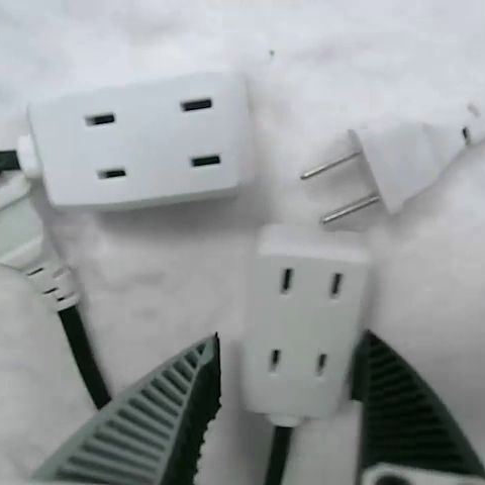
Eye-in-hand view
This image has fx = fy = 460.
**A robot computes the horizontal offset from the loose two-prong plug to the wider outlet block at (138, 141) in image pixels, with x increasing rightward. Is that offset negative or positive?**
Negative

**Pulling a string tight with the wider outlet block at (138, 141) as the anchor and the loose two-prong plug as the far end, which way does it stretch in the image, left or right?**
Right

